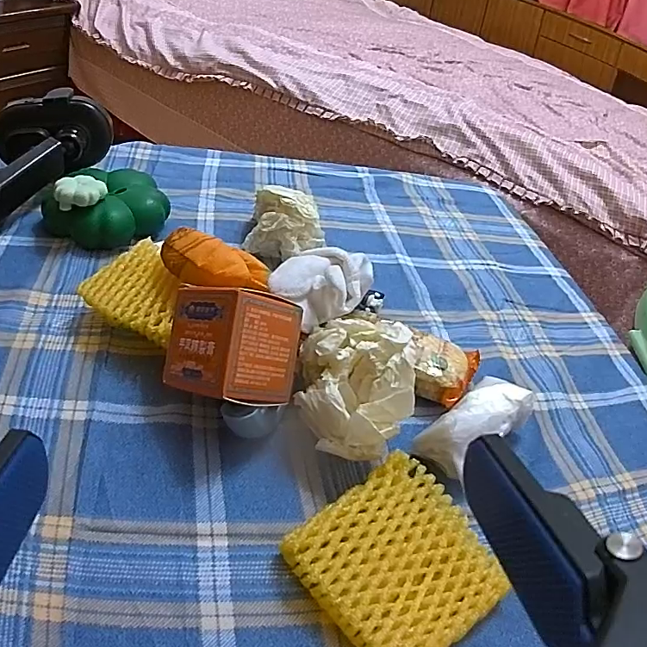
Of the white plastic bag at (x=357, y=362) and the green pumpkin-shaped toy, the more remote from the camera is the green pumpkin-shaped toy.
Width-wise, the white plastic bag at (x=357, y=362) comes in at 0.05 m.
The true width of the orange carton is 0.06 m.
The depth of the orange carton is 0.22 m.
